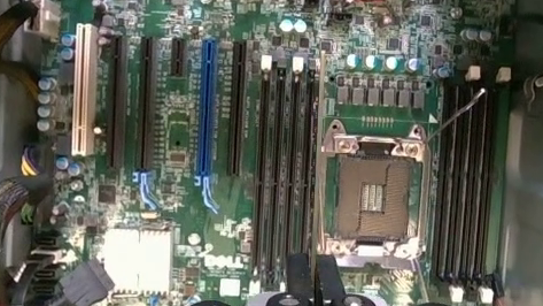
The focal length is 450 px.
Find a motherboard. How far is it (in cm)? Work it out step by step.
Location: (232, 127)
Edges: (50, 166), (504, 146)
Size in pixels = sqrt((504 - 50)^2 + (166 - 146)^2) = 454 px
Real size ≈ 31.0 cm
Depth = focal length * real size / size in pixels = 450 * 31.0 / 454 = 30.7 cm
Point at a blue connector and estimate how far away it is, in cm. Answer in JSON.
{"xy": [209, 61], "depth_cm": 29.4}
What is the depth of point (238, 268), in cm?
31.1
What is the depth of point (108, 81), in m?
0.30
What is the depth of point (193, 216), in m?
0.31
